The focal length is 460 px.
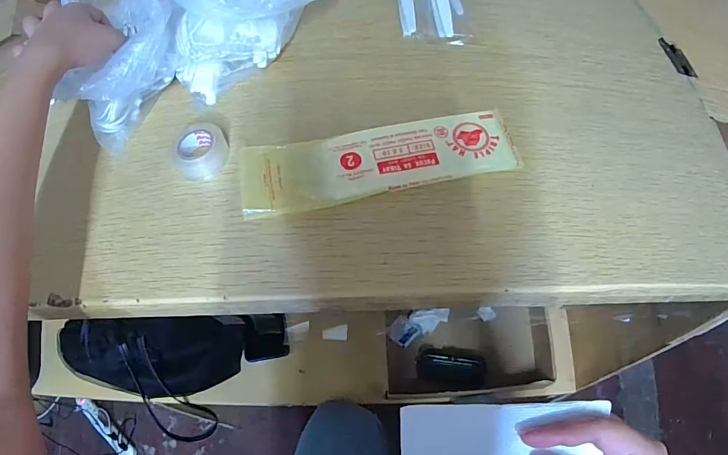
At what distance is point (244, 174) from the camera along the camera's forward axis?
319mm

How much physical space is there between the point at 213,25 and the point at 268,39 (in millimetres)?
50

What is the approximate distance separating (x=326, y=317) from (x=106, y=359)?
383mm

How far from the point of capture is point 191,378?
656mm

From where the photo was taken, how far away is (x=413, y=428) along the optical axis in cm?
23.9

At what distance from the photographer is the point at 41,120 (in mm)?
247

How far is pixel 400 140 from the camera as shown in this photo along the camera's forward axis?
0.33m

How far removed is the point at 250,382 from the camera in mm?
708

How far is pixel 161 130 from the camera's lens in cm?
36.2

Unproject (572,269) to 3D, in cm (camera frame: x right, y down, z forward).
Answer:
(14.0, 2.4, 28.3)

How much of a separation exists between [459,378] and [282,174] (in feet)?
1.65

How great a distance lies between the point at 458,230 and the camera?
0.977ft

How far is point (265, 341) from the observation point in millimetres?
737

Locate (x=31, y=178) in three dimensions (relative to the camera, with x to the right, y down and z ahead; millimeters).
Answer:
(-212, -43, 238)

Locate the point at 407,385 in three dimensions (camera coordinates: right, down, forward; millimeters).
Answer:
(68, 242, 674)

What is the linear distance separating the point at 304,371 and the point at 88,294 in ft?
1.56
